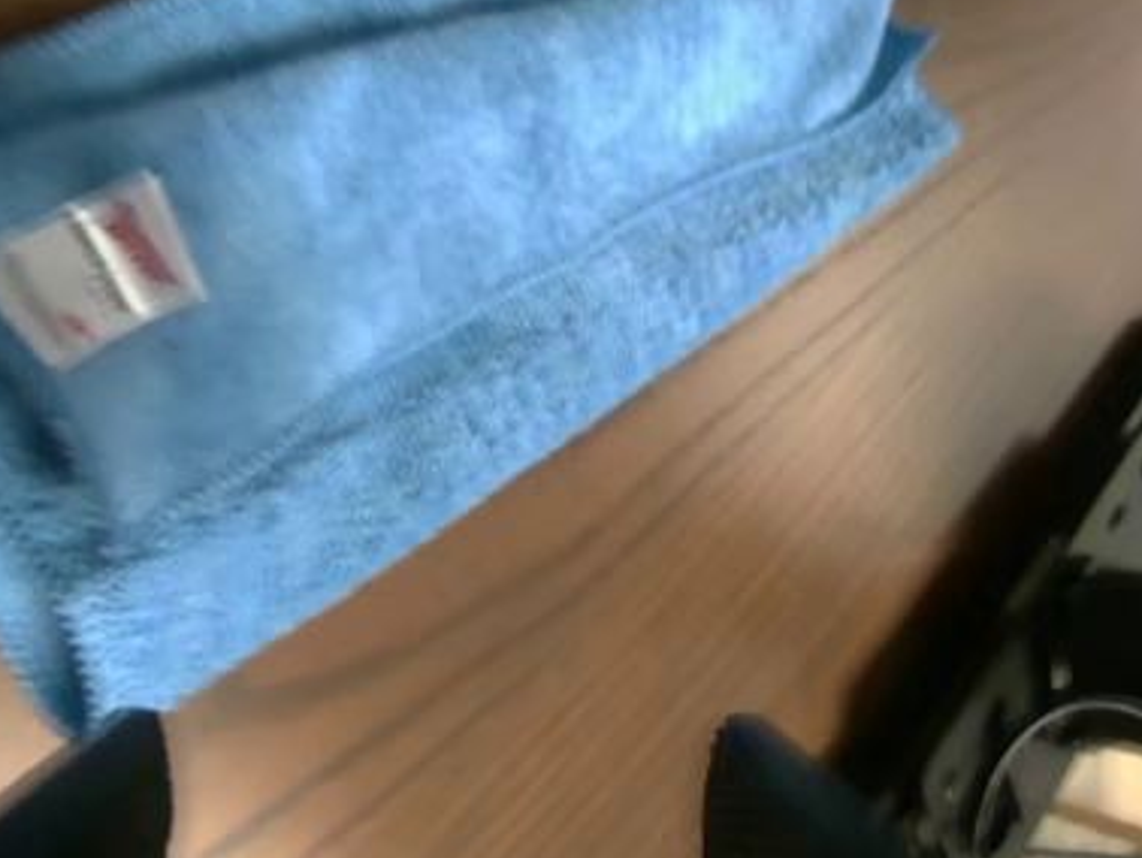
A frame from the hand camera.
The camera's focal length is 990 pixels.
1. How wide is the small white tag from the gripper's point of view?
21 mm
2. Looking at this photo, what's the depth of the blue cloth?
216 mm
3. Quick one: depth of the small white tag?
153 mm
